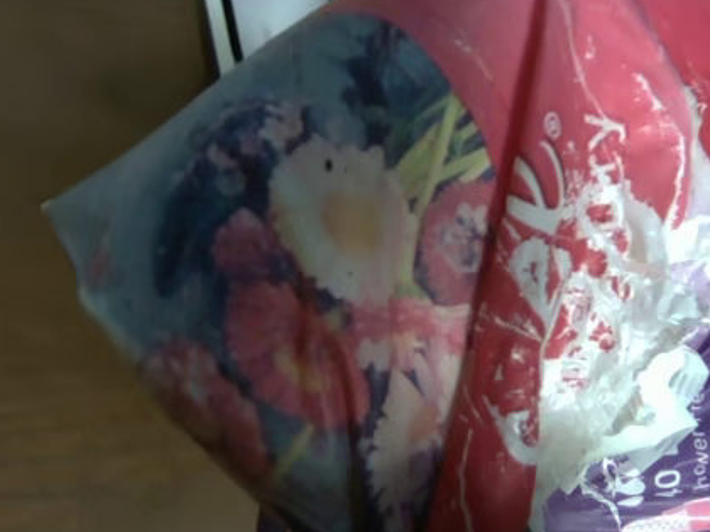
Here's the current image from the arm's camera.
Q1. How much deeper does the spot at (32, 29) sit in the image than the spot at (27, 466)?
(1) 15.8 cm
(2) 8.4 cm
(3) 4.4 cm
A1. 2

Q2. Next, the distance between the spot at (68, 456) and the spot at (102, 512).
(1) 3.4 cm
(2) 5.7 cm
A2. 1

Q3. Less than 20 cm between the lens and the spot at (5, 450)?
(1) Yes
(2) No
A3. 2

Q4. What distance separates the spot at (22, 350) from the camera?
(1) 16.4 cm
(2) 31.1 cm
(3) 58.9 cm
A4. 2

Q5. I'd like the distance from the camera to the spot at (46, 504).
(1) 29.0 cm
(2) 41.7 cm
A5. 1

